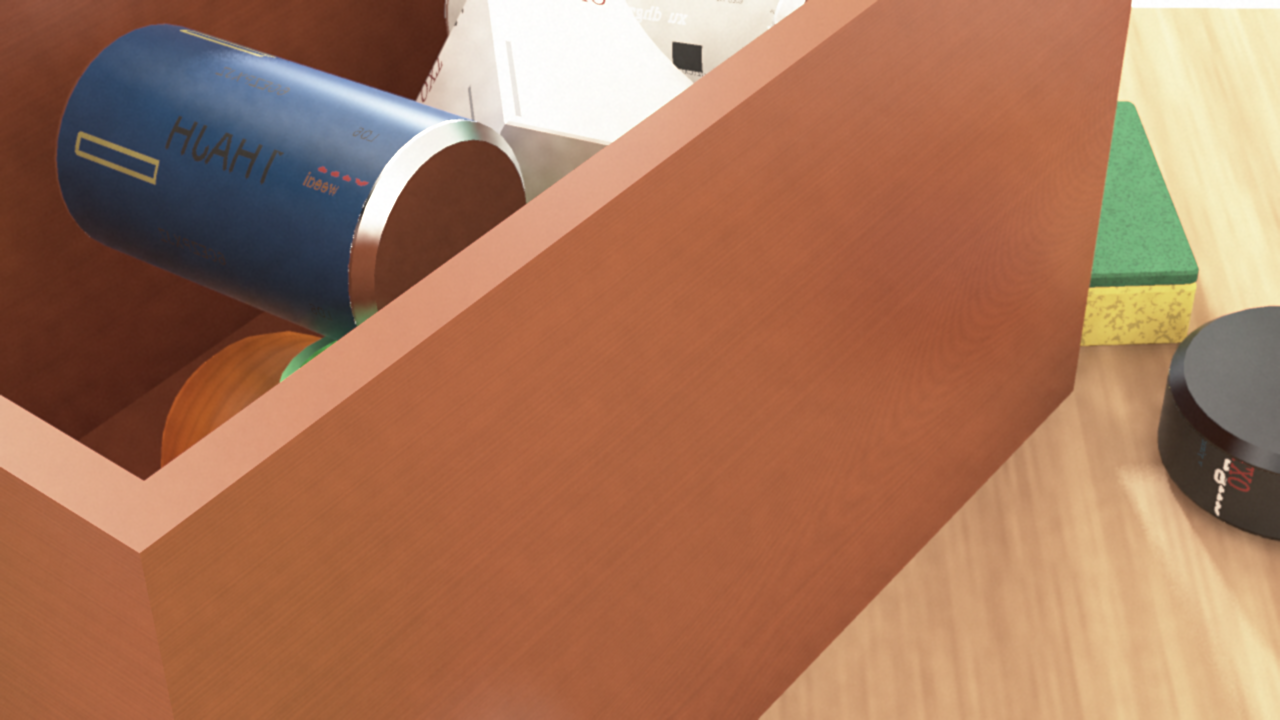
What's the depth of the can @ column 273, row 176 in this frame (inches)? Answer in a sentence.
The depth of the can @ column 273, row 176 is 22.4 in.
How far off is the spot at pixel column 1070, row 372 from whoever took this picture (inches)? Answer in a sentence.
From where the picture was taken, the spot at pixel column 1070, row 372 is about 29.6 in away.
Where along the depth axis is the spot at pixel column 1010, row 428, counting from the camera (inches)? Answer in a sentence.
Relative to the camera, the spot at pixel column 1010, row 428 sits at a depth of 28.6 in.
Of the spot at pixel column 774, row 589 and the spot at pixel column 555, row 373, which has the smaller depth? Answer in a sentence.
The spot at pixel column 774, row 589 and the spot at pixel column 555, row 373 differ in depth, and the closer of them is the spot at pixel column 555, row 373.
I want to know how far the spot at pixel column 1010, row 428 is from the can @ column 273, row 176. Give it in inches. Answer in a sentence.
The actual distance between the spot at pixel column 1010, row 428 and the can @ column 273, row 176 is close to 10.7 in.
How far back from the lens is the spot at pixel column 793, row 124 (inches)? Answer in a sentence.
From the lens, the spot at pixel column 793, row 124 is about 20.6 in away.
Out of the spot at pixel column 421, row 45 and the spot at pixel column 81, row 539, which one is the farther away? Answer in a sentence.
Between the spot at pixel column 421, row 45 and the spot at pixel column 81, row 539, the greater distance from the camera belongs to the spot at pixel column 421, row 45.
